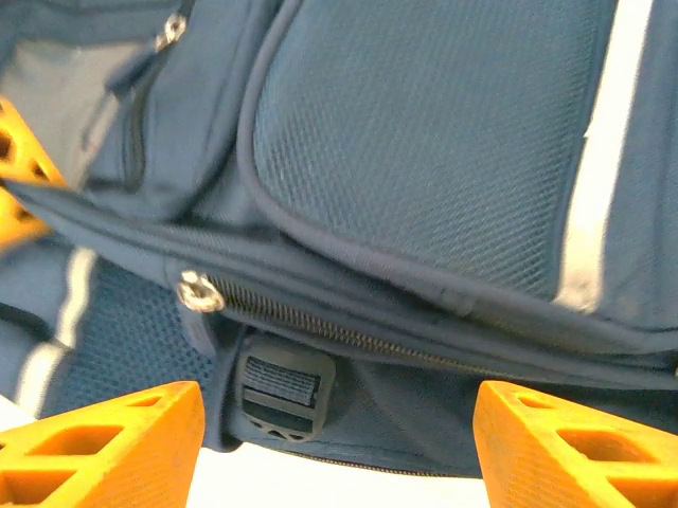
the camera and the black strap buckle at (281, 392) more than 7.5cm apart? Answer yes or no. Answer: yes
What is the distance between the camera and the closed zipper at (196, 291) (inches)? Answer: Approximately 4.8in.
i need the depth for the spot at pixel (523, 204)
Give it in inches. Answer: I'd say 4.7in.
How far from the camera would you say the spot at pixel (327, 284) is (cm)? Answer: Depth: 11.6cm.
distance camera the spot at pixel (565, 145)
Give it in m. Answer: I'd estimate 0.126m.
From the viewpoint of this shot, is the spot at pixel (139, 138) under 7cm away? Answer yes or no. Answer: no
